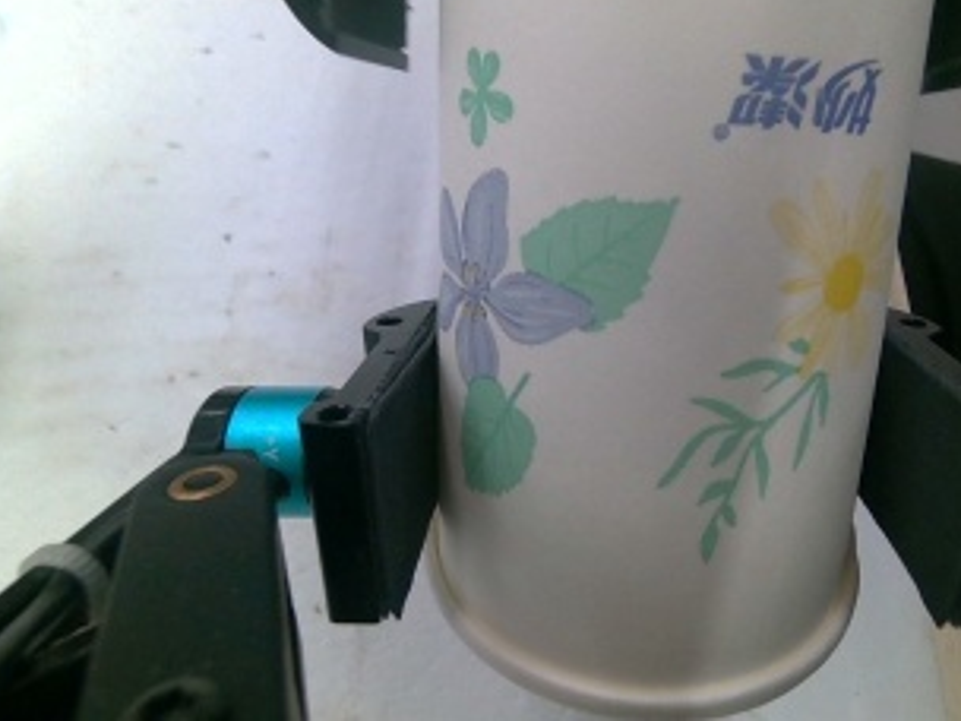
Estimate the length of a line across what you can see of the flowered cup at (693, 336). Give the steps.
True size ≈ 5.0 cm
Edge pixels: (443, 333), (876, 339)
Size in pixels = sqrt((876 - 443)^2 + (339 - 333)^2) = 433 px
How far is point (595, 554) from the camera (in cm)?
7.8
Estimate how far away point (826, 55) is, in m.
0.061
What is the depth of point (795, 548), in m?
0.081
